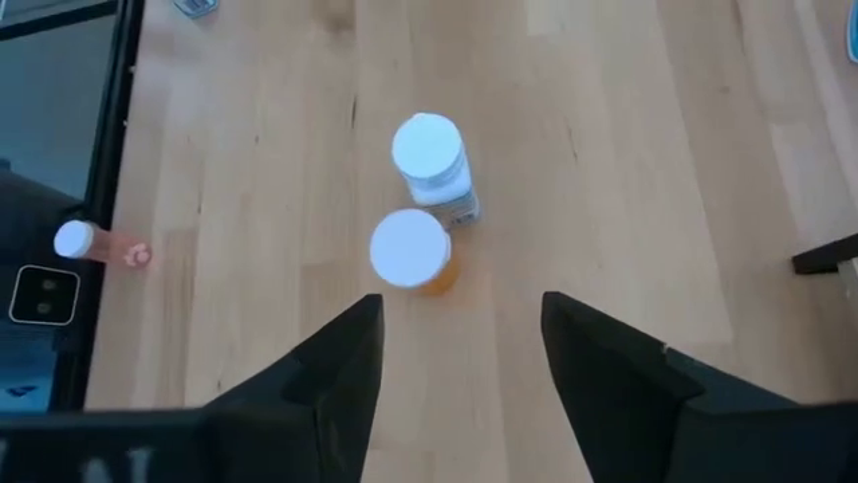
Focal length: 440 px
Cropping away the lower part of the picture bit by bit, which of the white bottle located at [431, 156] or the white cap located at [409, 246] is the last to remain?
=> the white bottle
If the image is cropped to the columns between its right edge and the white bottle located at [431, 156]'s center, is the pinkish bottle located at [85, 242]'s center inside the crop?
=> no
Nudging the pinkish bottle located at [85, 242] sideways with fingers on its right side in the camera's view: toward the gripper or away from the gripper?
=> away from the gripper
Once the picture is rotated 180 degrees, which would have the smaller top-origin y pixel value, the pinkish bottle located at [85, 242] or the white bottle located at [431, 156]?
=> the pinkish bottle
